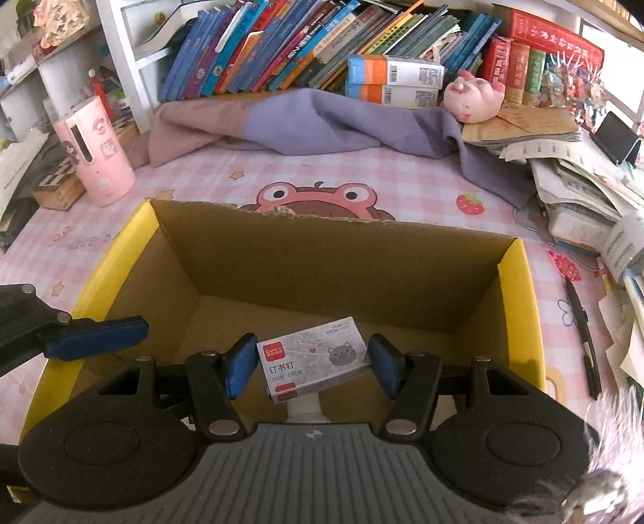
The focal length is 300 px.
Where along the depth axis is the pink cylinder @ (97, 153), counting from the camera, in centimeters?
32.7 cm from the camera.
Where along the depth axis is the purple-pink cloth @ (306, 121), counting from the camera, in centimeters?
39.1 cm from the camera.
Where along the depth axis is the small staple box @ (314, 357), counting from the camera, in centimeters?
13.1 cm from the camera.
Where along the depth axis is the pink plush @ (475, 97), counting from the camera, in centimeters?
32.8 cm from the camera.
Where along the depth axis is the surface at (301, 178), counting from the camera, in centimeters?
37.6 cm from the camera.
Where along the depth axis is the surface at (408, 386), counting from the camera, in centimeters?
7.3 cm from the camera.
